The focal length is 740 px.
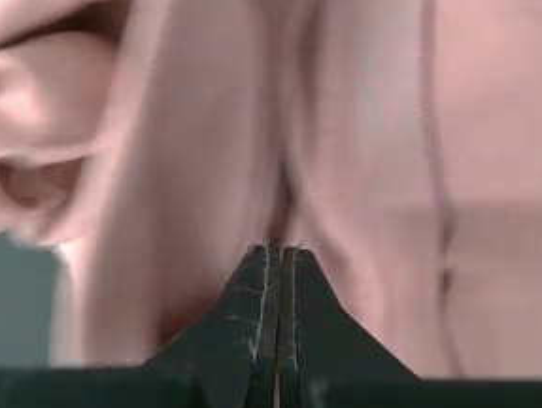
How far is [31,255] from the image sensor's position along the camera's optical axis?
307 mm

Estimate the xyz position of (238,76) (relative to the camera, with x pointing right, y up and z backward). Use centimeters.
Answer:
(-0.7, 2.8, -16.1)

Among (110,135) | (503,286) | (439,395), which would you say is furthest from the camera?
(503,286)

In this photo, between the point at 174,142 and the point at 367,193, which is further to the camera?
the point at 367,193

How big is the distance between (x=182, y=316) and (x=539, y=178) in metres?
0.085

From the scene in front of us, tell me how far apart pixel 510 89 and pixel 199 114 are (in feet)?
0.228

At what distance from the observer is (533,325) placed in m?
0.166

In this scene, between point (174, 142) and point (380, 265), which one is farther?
point (380, 265)

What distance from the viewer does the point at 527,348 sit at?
167 mm

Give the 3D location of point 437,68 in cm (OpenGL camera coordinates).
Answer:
(3.8, 3.1, -16.6)

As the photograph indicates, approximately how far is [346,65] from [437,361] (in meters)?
0.073

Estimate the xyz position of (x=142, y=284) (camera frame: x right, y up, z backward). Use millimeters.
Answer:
(-27, -17, -156)

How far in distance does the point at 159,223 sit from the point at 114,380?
12.1 centimetres

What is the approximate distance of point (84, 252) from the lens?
14.7cm

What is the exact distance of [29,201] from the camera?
0.165 m

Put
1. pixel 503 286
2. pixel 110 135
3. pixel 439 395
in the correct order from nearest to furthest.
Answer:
pixel 439 395, pixel 110 135, pixel 503 286

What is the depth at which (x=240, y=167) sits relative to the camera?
167 millimetres

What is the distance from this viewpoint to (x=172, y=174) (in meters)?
0.155

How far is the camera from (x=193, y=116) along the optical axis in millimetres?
156

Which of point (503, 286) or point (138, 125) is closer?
point (138, 125)

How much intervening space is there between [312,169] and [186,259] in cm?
3.8

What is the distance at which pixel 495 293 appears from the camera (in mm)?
170

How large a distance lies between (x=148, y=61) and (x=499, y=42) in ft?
0.253
